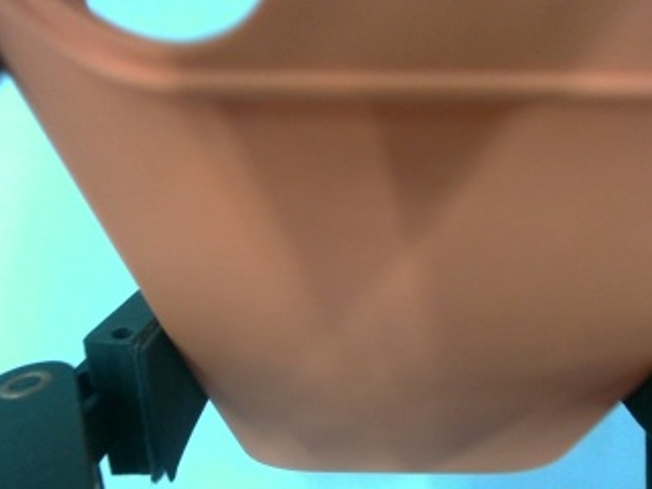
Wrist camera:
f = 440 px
<question>Need to know how much deeper the point at column 424, row 455 is than the point at column 445, row 384.</question>
<answer>From the viewpoint, the point at column 424, row 455 is farther than the point at column 445, row 384 by approximately 2.3 centimetres.</answer>
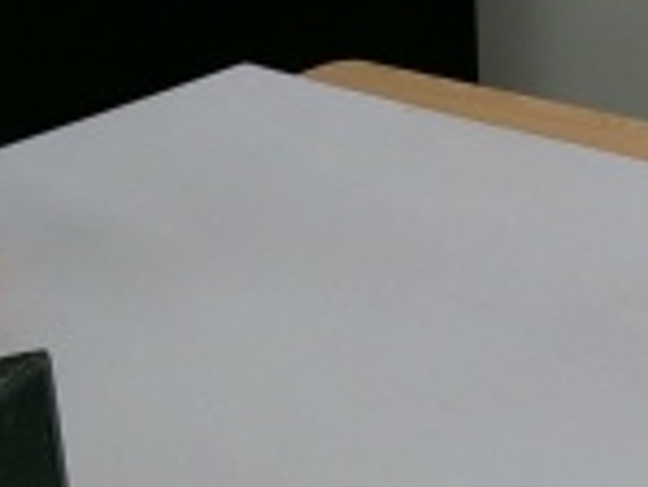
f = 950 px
<question>Need to know how much deeper the point at column 615, row 102 is than the point at column 602, row 341.</question>
<answer>From the viewpoint, the point at column 615, row 102 is farther than the point at column 602, row 341 by approximately 131.5 centimetres.</answer>
